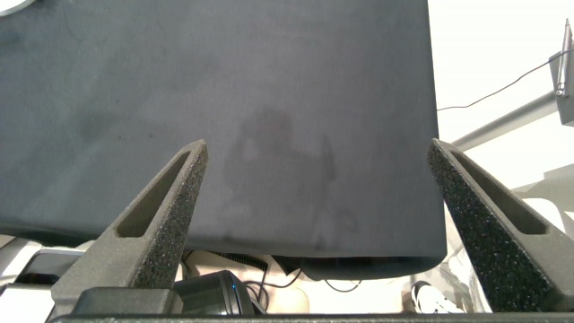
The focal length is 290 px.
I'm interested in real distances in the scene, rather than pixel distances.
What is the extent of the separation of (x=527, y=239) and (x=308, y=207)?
279mm

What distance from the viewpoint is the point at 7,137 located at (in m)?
0.31

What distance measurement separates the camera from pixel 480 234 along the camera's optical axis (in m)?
0.09

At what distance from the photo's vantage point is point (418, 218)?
0.37 m

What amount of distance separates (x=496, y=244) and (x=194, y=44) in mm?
391

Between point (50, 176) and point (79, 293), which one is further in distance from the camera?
point (50, 176)

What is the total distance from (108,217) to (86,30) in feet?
0.77

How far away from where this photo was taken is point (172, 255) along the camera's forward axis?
0.09 meters

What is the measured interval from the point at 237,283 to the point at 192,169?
12.2 centimetres

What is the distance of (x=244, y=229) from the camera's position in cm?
32.9

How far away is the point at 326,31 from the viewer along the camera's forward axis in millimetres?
419

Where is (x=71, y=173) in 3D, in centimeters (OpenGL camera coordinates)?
(-23.7, -1.2, -31.1)

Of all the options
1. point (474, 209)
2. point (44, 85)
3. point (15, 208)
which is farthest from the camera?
point (44, 85)

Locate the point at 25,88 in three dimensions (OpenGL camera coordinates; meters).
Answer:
(-0.300, 0.083, -0.327)

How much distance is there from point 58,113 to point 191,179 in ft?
1.06

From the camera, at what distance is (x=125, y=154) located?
32.6 centimetres

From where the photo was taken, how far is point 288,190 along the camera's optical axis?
350 millimetres

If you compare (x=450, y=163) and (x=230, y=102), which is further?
(x=230, y=102)

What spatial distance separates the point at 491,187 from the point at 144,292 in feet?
0.34

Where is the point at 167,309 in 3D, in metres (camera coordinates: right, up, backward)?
(-0.026, -0.031, -0.061)

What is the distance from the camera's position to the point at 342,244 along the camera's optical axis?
0.35 meters

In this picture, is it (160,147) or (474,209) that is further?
(160,147)

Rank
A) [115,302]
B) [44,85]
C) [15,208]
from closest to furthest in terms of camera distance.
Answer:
[115,302], [15,208], [44,85]
